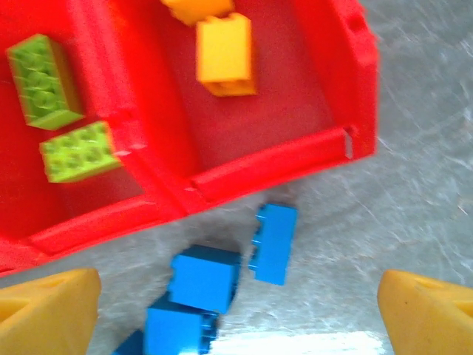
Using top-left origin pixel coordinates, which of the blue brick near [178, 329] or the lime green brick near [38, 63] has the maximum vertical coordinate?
the blue brick

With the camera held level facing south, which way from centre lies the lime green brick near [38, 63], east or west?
east

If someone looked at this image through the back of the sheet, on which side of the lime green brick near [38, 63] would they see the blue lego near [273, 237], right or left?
left

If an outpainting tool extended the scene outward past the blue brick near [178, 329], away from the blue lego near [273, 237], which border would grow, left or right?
left

